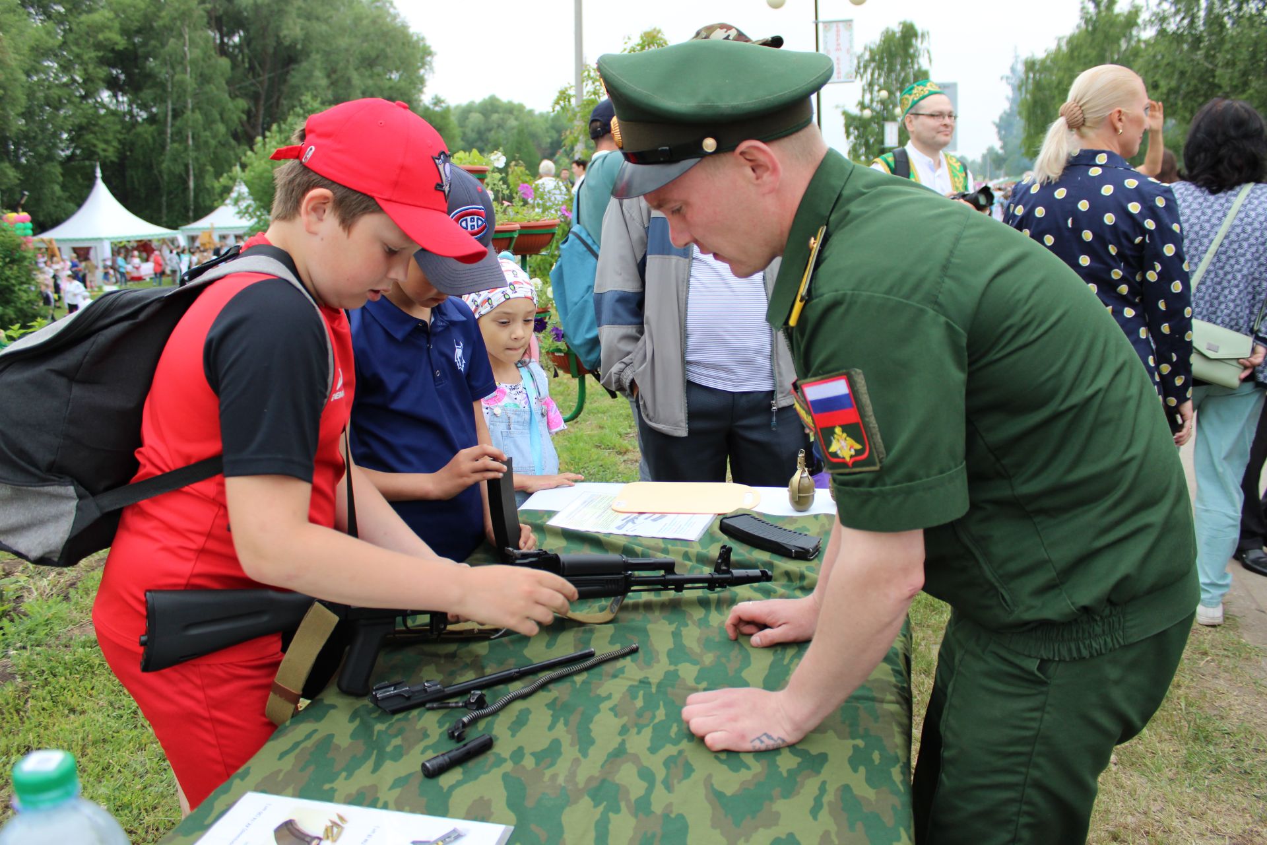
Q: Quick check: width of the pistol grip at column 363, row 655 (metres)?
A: My estimate is 0.041 m.
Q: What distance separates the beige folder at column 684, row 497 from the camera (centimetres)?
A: The depth is 208.1 cm.
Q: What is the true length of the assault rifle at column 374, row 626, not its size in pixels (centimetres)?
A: Around 80.3 cm, longest side.
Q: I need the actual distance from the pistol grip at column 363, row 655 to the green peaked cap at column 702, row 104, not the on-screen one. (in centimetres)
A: I'd say 80.3 cm.
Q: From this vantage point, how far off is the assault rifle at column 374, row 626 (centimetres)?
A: 138.3 cm or so.
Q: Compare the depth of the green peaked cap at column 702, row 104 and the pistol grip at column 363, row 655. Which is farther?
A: Probably the pistol grip.
